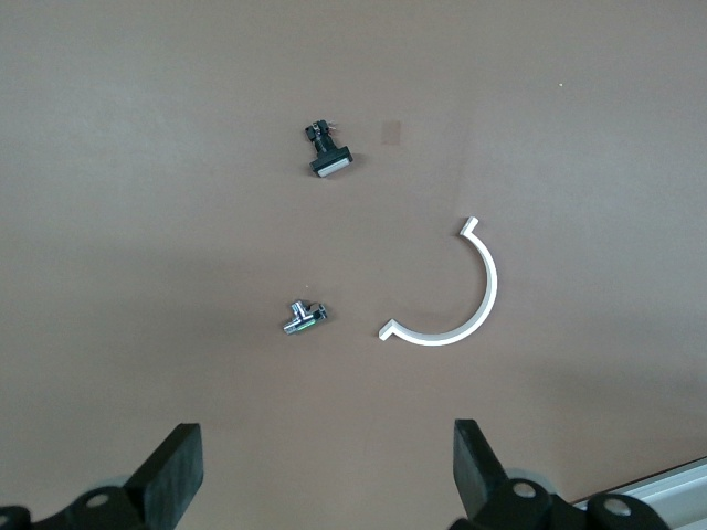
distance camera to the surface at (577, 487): 58.7 centimetres.
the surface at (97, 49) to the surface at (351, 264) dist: 41.9 centimetres.
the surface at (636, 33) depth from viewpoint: 50.6 centimetres.
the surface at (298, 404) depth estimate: 58.8 centimetres.
